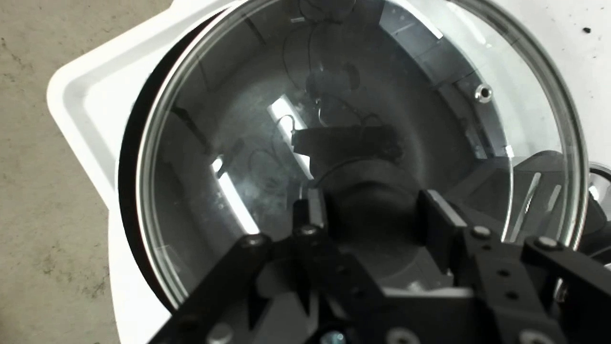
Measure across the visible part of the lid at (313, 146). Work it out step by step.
True span ≈ 24.7 cm
Opposite edges: (138, 158), (578, 128)
Span in the image = √((578 - 138)² + (158 - 128)²) = 441 px
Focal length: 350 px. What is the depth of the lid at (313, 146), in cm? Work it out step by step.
Distance from the camera = focal length · true span / span in the image = 350 · 24.7 / 441 = 19.6 cm
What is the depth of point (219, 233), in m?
0.215
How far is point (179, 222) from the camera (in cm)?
21.1
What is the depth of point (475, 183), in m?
0.208
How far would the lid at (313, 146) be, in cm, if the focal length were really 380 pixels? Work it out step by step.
Distance from the camera = focal length · true span / span in the image = 380 · 24.7 / 441 = 21.3 cm
